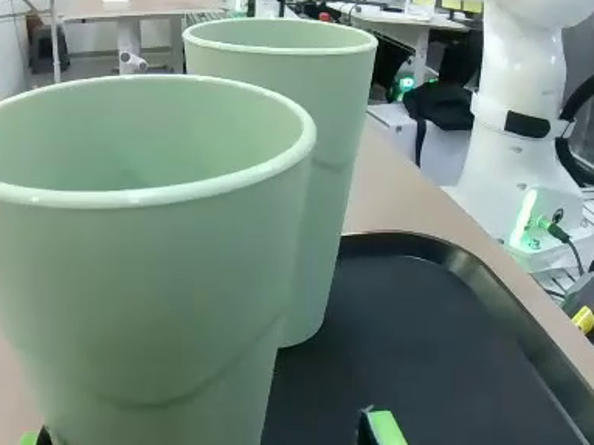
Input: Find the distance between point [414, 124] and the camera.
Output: Approximately 200.3 centimeters
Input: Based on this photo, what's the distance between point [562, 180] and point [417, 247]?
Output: Approximately 39.5 centimeters
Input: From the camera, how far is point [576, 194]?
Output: Approximately 69.3 centimeters
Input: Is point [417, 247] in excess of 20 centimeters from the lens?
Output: Yep
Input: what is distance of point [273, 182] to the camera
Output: Approximately 10.5 centimeters
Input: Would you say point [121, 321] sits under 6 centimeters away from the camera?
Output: Nope
